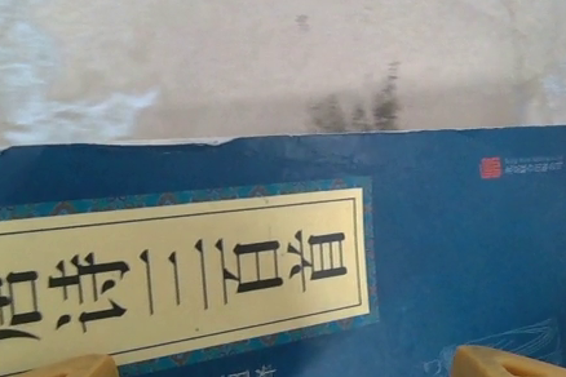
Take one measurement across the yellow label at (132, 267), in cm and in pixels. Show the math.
True size ~ 3.0 cm
Opposite edges: (127, 210), (142, 360)
Size in pixels = sqrt((142 - 127)**2 + (360 - 210)**2) = 151 px
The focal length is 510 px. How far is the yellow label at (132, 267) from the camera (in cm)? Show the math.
Distance = focal length * true size / size in pixels = 510 * 3.0 / 151 = 10.1 cm
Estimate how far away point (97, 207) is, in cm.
9.8
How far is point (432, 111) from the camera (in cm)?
14.8
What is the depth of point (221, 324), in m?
0.106
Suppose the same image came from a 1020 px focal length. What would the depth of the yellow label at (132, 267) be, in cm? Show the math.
Distance = focal length * true size / size in pixels = 1020 * 3.0 / 151 = 20.3 cm
